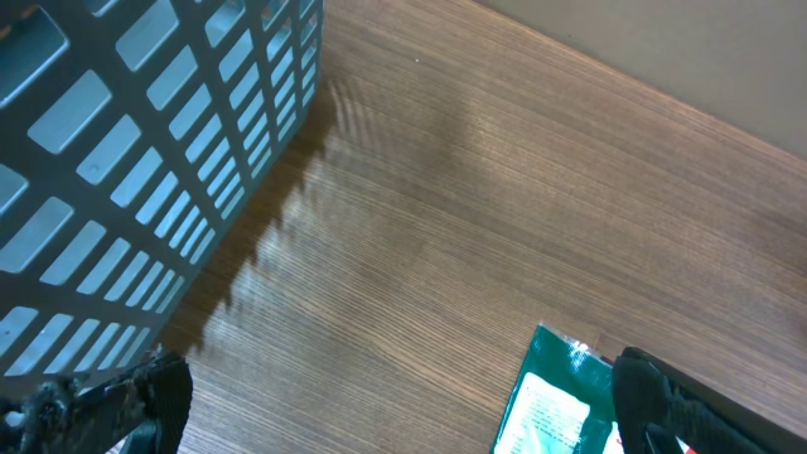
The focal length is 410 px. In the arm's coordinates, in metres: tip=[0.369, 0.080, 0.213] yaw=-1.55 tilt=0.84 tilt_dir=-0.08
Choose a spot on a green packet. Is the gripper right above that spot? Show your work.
Green packet: pixel (559, 420)
Going straight down, the gripper lands at: (368, 383)
Offset right in the image: about 0.142 m
Offset up in the image: about -0.024 m
Image right, in the arm's axes = (cos(yaw), sin(yaw)) = (cos(-1.55), sin(-1.55)) = (0.021, -1.000)
Image up, in the arm's axes = (-sin(yaw), cos(yaw)) = (1.000, 0.021)
Move = offset right * image right + offset up * image up = 0.142 * (0.021, -1.000) + (-0.024) * (1.000, 0.021) = (-0.021, -0.143) m
Target = tip + move = (0.369, 0.080) + (-0.021, -0.143) = (0.348, -0.063) m
Length of the move = sqrt((-0.021)^2 + (-0.143)^2) = 0.145 m
Lined up (within 0.02 m)? 0.145 >= 0.02, so no
